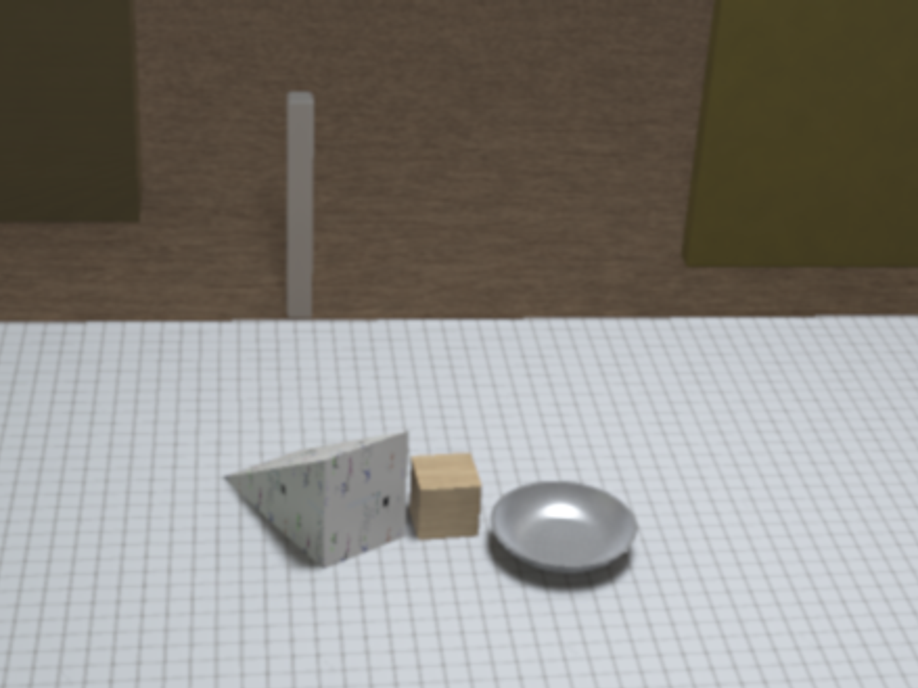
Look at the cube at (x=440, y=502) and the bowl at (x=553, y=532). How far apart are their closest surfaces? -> 7 millimeters
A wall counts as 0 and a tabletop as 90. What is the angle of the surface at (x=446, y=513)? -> 0 degrees
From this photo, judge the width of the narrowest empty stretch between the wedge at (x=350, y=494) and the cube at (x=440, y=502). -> 9 millimeters
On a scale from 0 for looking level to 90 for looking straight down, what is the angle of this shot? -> 29 degrees
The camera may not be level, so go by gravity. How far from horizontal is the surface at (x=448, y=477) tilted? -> 2 degrees
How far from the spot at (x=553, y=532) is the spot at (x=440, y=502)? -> 85 millimeters
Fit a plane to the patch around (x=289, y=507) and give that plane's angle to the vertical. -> 0 degrees
